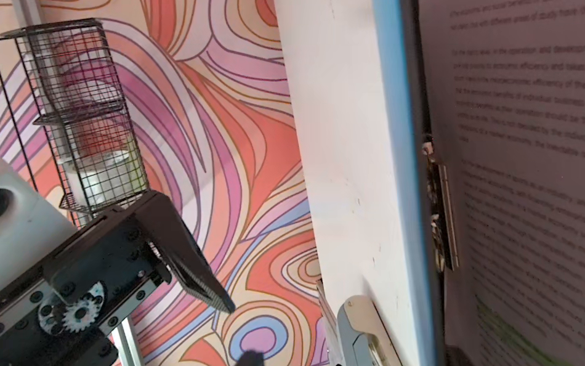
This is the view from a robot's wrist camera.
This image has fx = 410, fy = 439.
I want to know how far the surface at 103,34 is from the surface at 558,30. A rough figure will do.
26 inches
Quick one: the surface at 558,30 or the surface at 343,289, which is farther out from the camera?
The surface at 343,289
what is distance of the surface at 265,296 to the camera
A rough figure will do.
35 inches
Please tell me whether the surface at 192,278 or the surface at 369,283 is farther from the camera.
The surface at 369,283
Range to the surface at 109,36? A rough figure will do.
28 inches
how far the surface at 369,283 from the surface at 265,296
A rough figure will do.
17 inches
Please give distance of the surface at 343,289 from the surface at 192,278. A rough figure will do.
17 inches
